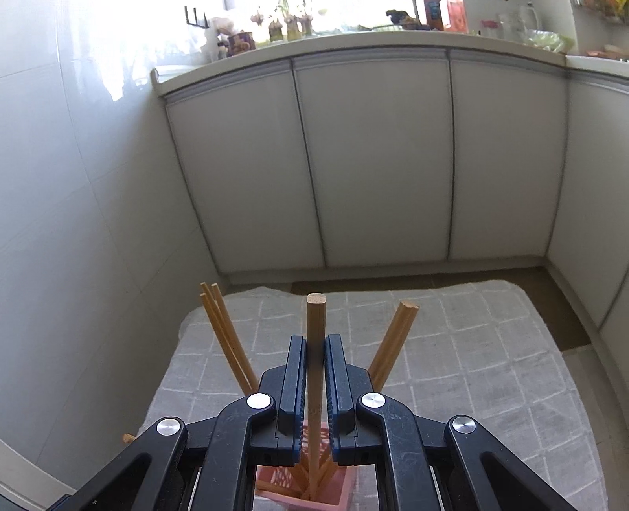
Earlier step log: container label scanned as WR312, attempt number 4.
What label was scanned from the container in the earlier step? WR312
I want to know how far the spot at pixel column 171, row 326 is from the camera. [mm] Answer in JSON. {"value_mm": 697}
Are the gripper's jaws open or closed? Closed on a stick
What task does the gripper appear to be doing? It seems to be lifting a wooden stick out of a pink container or putting one into it.
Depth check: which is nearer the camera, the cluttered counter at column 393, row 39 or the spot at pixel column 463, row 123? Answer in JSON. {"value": "cluttered counter at column 393, row 39"}
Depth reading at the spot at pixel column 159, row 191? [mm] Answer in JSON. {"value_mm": 679}
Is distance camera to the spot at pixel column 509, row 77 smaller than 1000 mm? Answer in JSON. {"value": true}
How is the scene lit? Bright light comes in at the top and glares off the wall at the upper left, while the lower area is dimmer.
